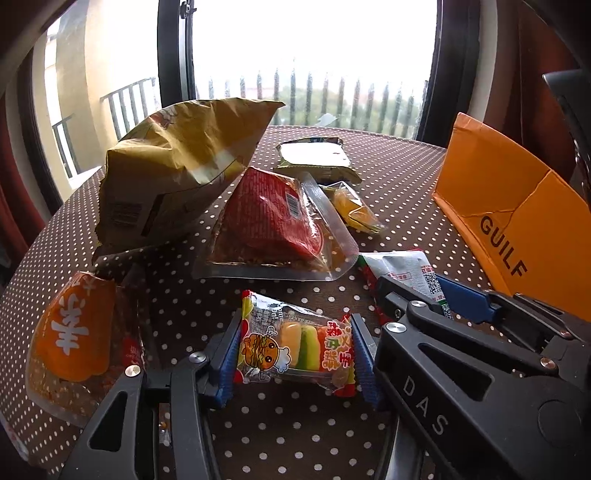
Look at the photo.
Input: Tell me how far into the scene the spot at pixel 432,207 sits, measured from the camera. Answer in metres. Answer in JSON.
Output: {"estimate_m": 0.220}
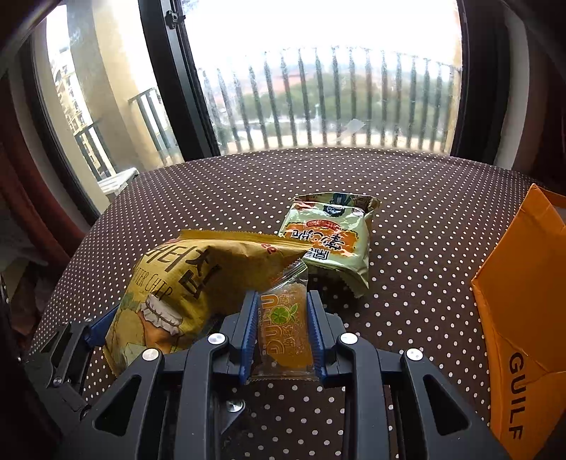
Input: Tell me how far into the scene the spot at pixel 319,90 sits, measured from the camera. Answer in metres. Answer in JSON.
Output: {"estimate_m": 0.427}
